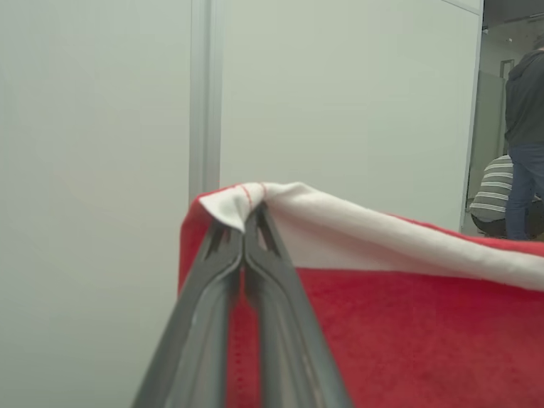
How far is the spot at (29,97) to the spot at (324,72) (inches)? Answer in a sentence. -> As the crow flies, the spot at (29,97) to the spot at (324,72) is 24.3 in.
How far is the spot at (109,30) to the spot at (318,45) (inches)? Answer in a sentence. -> As the crow flies, the spot at (109,30) to the spot at (318,45) is 18.3 in.
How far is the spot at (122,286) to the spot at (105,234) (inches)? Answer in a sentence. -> As the crow flies, the spot at (122,286) to the spot at (105,234) is 4.2 in.
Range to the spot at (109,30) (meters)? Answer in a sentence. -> Measured from the camera, the spot at (109,30) is 0.524 m away.
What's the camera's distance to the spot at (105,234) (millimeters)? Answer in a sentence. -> Measured from the camera, the spot at (105,234) is 584 mm away.
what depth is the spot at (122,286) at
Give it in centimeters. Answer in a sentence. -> The camera is separated from the spot at (122,286) by 62.1 cm.
